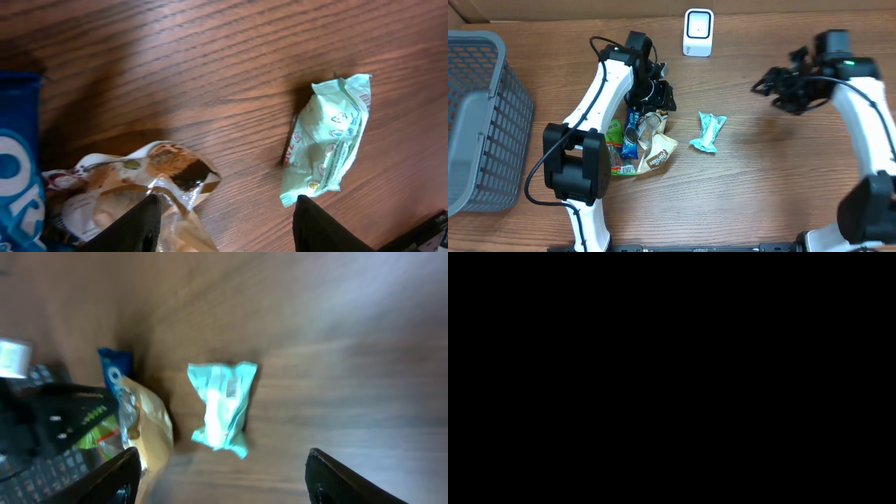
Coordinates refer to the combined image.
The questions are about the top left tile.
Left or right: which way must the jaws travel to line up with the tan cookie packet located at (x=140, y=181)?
For the tan cookie packet located at (x=140, y=181), it's left.
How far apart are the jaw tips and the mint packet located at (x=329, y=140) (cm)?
Approximately 13.0 cm.
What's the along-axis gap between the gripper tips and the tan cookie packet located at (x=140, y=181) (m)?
Something like 0.023 m.
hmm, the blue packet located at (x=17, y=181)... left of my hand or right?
Left, no doubt.
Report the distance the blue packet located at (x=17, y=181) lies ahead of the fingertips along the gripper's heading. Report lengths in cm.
I'd say 1.5 cm.
